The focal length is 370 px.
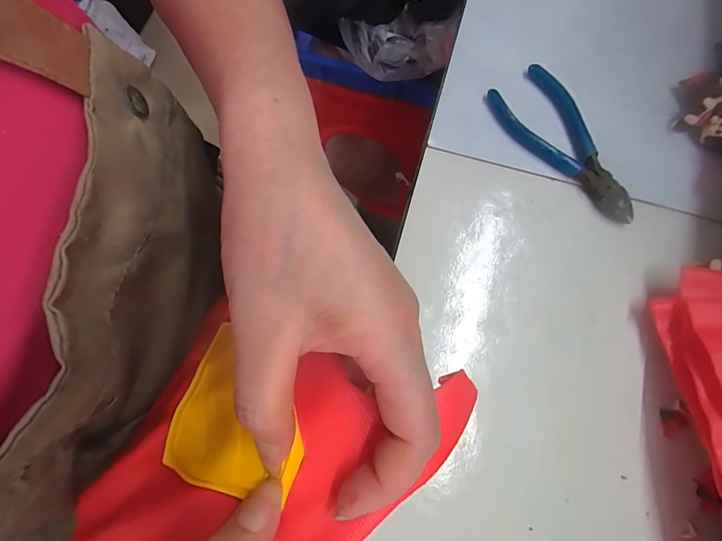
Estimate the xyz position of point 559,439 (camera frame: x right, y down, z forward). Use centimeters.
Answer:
(11.7, 10.0, 22.0)

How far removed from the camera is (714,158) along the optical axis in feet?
0.85

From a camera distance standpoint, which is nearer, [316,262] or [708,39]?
[316,262]

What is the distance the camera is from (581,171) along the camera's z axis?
254mm

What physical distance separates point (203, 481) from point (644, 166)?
0.33 metres

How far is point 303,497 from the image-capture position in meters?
0.15

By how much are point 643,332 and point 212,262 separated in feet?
0.93

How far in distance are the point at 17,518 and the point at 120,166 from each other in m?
0.15

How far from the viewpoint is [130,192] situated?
0.15m

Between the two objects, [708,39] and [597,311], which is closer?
[597,311]

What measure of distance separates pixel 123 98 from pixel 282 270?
10.2 cm

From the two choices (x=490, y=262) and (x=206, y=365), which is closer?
(x=206, y=365)

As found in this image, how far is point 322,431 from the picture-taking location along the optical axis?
0.511 feet

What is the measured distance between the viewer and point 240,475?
157 millimetres

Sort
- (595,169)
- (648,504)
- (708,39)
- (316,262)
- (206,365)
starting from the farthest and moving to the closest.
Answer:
(708,39), (595,169), (648,504), (206,365), (316,262)

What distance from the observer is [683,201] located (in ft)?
0.84

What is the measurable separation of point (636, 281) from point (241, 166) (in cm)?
25.3

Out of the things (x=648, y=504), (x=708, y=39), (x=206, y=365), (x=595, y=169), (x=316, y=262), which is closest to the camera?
(x=316, y=262)

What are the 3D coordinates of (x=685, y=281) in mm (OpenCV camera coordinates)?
(188, 6, 216)

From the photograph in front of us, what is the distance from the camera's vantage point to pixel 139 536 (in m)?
0.18

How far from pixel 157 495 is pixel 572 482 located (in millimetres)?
222

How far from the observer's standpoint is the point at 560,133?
0.26m

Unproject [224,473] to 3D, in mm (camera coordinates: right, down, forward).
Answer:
(-58, 87, 159)
